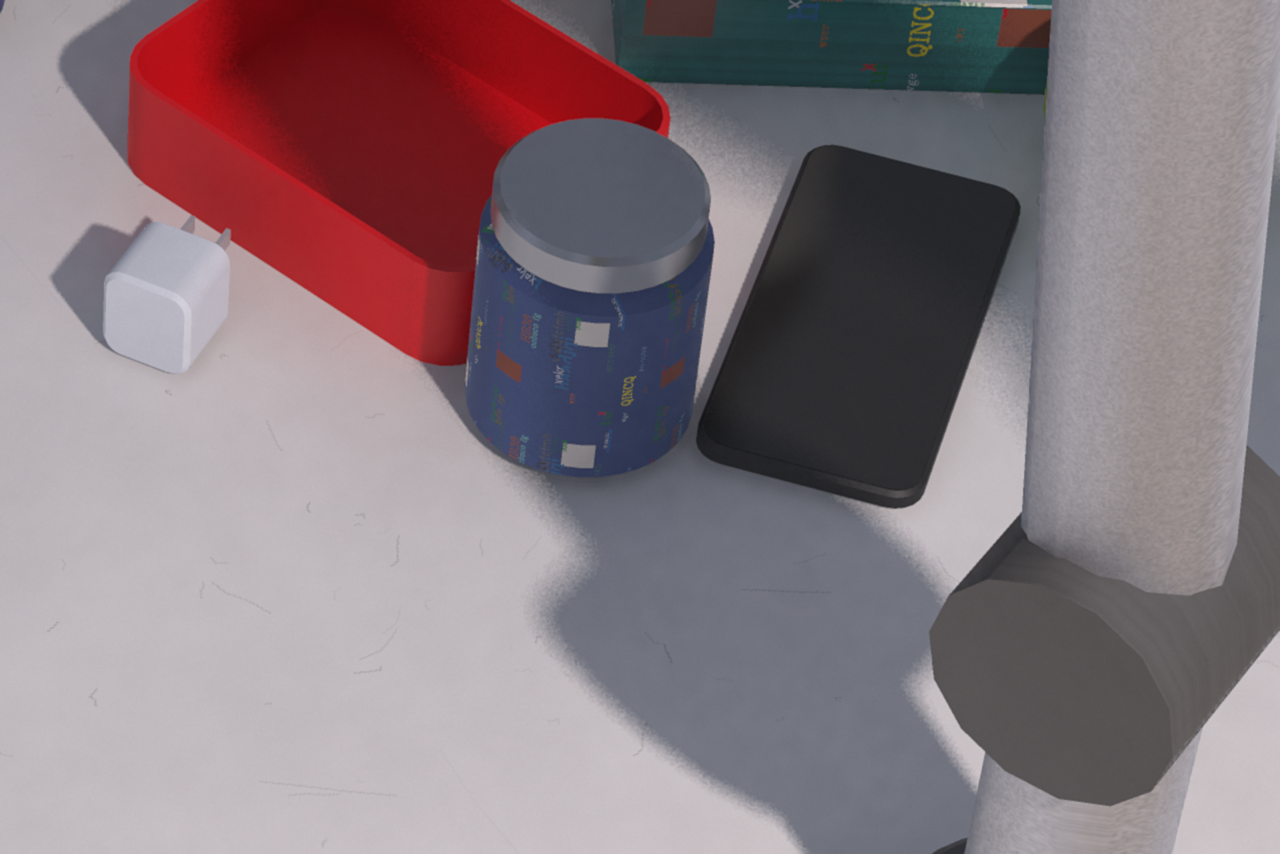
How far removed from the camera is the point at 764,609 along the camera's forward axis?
164.6 cm

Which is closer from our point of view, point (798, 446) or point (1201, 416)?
point (1201, 416)

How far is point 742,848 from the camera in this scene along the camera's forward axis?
157.7cm

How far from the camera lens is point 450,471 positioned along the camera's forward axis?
1.677 metres

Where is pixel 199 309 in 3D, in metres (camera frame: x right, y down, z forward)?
(-0.139, -0.037, 1.680)

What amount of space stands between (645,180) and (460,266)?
0.120 m

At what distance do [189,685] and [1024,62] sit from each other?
1.304 ft

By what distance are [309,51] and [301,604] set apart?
9.99 inches

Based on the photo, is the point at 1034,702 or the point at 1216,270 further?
the point at 1034,702

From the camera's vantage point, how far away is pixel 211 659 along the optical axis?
1.611m

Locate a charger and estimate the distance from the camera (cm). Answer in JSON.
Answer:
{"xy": [167, 296], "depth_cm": 167.2}

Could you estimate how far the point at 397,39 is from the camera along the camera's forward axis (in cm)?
181.6

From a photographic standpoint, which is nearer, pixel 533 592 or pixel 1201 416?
pixel 1201 416

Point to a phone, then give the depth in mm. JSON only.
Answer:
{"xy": [860, 327], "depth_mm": 1728}

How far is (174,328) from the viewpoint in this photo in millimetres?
1680

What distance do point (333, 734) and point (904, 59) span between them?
358 mm

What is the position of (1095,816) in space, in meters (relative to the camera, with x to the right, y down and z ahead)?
(0.122, 0.105, 1.432)

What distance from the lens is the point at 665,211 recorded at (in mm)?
1629

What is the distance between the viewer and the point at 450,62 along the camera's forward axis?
181.0 centimetres
